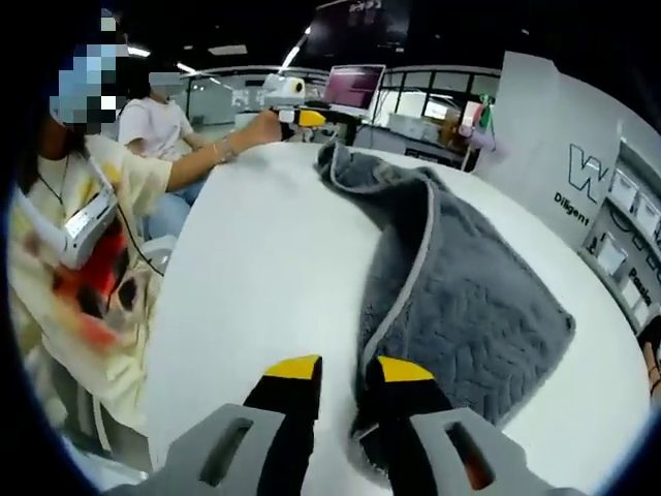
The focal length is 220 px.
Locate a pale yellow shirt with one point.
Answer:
(122,346)

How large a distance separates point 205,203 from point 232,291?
0.17 m

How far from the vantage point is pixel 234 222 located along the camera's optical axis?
0.22 meters

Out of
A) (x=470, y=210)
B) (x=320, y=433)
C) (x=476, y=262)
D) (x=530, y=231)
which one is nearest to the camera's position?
(x=320, y=433)

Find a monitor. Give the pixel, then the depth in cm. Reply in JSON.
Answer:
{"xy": [354, 84], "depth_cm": 71.3}

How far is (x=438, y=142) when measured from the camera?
238.4 centimetres

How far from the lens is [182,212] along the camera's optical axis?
57.9 centimetres

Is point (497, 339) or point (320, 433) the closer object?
point (320, 433)

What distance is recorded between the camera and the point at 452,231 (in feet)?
0.90

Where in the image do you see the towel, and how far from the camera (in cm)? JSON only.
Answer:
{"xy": [465, 299], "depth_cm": 17.8}

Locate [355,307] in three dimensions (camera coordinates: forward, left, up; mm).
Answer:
(161, -9, -36)

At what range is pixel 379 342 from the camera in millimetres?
132

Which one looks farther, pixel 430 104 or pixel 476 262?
pixel 430 104

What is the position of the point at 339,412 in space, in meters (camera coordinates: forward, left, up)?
(0.098, 0.002, -0.084)

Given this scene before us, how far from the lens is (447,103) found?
9.871ft

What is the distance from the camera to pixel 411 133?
6.661ft

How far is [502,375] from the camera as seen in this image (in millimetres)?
117

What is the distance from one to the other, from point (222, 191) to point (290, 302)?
0.23m

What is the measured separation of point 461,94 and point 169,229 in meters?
4.43

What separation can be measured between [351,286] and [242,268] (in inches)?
3.67
